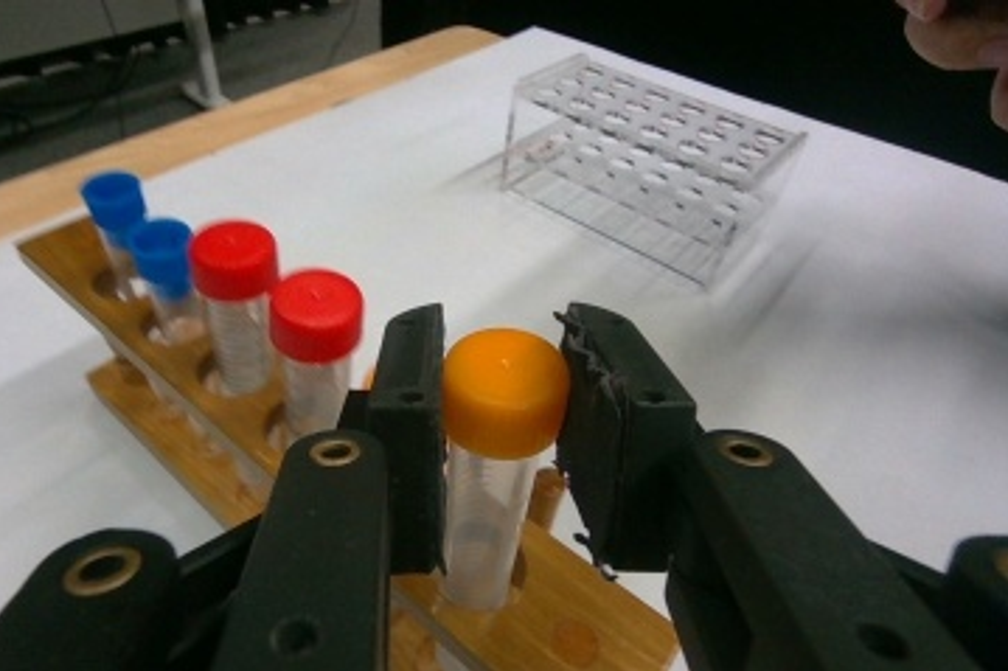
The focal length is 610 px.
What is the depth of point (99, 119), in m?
1.734
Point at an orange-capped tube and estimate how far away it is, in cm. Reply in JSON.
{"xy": [506, 380], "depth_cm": 9.2}
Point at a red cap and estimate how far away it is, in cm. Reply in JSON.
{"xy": [234, 245], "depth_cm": 14.7}
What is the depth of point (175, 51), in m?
2.082
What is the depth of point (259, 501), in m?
0.226
